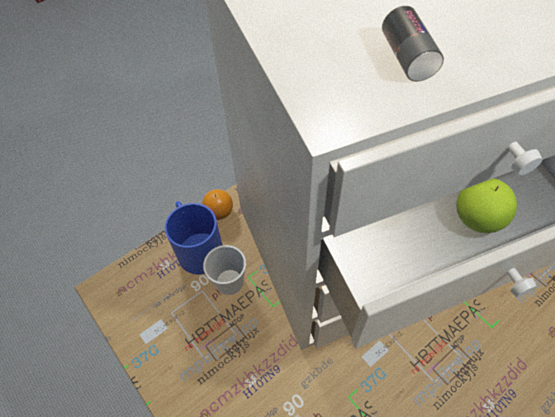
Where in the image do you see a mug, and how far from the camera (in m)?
(192, 232), 0.919 m

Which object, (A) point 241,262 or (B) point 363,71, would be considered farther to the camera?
(A) point 241,262

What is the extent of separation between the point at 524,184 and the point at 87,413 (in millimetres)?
1541

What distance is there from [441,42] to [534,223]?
1.040 feet

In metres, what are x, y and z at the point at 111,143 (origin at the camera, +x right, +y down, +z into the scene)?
(-0.777, -0.304, 2.226)

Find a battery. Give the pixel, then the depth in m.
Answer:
(412, 44), 0.383 m

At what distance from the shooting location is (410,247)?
0.60 meters

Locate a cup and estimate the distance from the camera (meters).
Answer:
(225,269), 0.885 meters

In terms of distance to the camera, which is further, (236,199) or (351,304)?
(236,199)

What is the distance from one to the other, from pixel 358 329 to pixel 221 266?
42.4 centimetres

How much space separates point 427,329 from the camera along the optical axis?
32.34 inches

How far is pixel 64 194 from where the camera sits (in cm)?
207.5

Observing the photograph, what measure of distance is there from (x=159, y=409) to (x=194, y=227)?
1.059ft

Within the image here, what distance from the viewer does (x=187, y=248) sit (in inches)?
31.51

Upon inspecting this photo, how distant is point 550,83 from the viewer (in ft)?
1.35

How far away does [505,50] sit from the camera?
1.383 feet

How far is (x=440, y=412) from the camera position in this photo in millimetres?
749

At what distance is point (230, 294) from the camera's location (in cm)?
86.6

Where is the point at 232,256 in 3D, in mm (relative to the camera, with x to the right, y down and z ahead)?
(-82, 88, 854)

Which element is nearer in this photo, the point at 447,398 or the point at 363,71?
the point at 363,71
